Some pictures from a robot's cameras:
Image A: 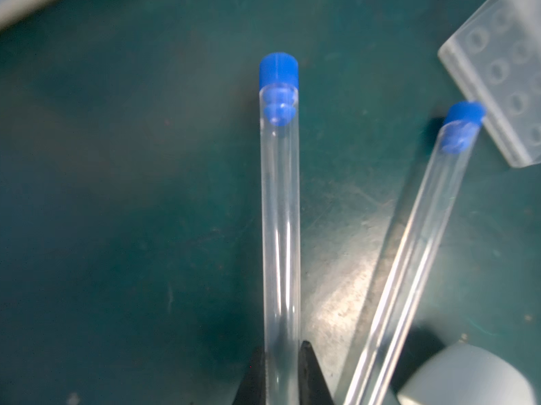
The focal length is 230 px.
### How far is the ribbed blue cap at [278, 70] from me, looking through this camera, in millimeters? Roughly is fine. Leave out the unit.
92

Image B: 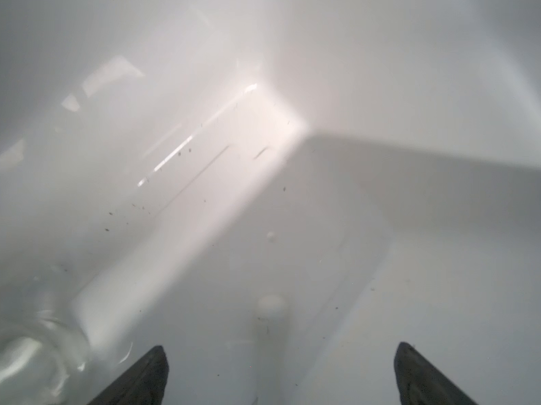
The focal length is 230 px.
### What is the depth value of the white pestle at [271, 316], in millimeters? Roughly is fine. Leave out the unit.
154

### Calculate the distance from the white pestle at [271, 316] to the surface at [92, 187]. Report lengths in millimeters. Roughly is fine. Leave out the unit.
135

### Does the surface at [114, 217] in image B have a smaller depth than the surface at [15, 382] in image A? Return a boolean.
false

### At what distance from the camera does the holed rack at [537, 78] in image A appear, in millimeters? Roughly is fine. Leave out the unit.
99

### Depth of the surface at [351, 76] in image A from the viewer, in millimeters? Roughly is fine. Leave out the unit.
115

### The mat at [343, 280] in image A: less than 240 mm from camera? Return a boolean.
true

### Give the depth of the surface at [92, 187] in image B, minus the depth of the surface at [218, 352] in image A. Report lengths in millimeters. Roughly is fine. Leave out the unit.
42

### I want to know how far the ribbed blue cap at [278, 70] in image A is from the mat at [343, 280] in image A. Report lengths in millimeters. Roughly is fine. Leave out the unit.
89

